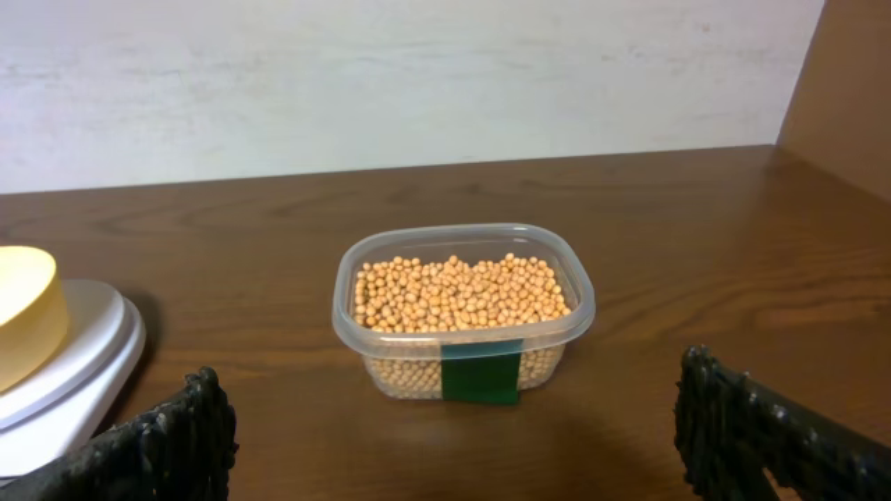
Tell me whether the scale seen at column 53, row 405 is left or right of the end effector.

Left, judging by the image.

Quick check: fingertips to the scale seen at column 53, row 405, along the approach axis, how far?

About 0.133 m along the axis.

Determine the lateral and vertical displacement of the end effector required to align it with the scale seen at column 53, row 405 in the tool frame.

You'd move 0.235 m to the left and 0.127 m down.

